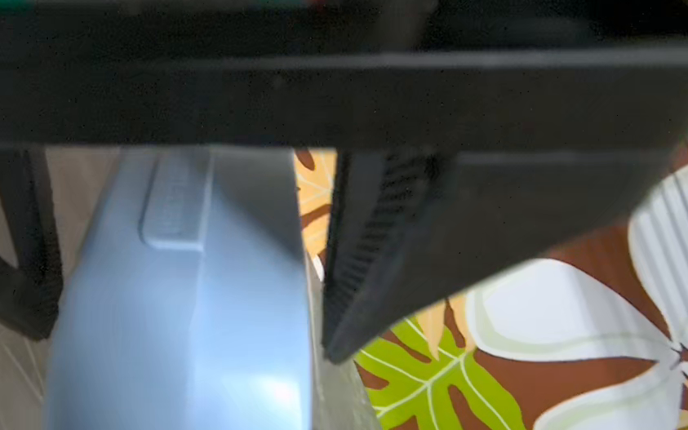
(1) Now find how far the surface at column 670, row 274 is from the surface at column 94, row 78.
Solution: About 19.8in, straight-line.
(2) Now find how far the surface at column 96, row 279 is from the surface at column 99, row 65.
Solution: About 1.8in, straight-line.
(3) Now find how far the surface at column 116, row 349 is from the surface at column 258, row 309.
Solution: About 0.9in, straight-line.
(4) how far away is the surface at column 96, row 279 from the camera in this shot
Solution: It's about 3.1in away.
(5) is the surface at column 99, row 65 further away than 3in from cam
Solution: no
